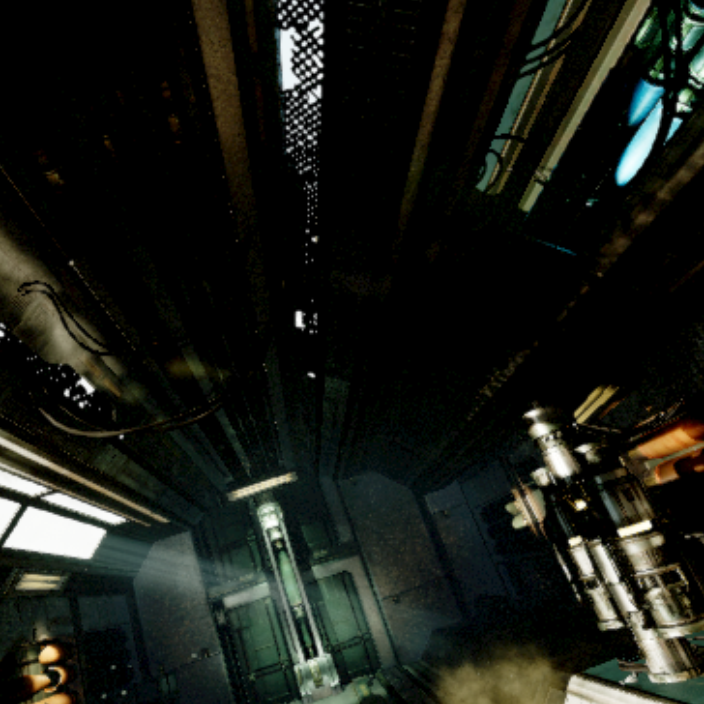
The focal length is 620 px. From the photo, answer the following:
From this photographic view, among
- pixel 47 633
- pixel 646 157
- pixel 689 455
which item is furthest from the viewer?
pixel 47 633

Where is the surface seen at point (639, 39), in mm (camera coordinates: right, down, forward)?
(1727, -1928, 4049)

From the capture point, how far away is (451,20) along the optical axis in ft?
9.54

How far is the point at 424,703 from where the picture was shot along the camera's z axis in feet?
31.3

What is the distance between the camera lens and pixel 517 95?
499cm

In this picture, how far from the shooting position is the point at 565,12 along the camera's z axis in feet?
14.0

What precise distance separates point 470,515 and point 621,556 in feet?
30.7

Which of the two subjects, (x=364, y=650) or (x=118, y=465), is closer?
(x=118, y=465)

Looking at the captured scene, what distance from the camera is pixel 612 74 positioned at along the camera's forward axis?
14.2 ft

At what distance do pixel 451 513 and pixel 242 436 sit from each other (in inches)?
245

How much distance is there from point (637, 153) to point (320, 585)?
12.0 m

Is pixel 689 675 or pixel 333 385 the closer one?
pixel 689 675

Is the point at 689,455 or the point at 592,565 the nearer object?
the point at 592,565

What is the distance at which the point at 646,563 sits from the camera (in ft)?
17.5

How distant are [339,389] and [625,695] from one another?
4.36 meters

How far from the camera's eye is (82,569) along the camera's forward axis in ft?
34.3

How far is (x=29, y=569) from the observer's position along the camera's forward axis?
8.42 meters

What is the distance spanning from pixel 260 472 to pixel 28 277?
10.6m

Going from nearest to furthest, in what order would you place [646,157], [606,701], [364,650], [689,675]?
[646,157], [689,675], [606,701], [364,650]

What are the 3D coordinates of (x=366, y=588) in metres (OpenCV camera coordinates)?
(0.22, 5.29, 14.23)

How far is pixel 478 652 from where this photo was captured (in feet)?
33.0

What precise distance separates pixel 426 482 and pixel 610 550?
835 centimetres

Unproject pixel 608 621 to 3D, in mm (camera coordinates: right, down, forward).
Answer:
(2293, 2474, 6194)
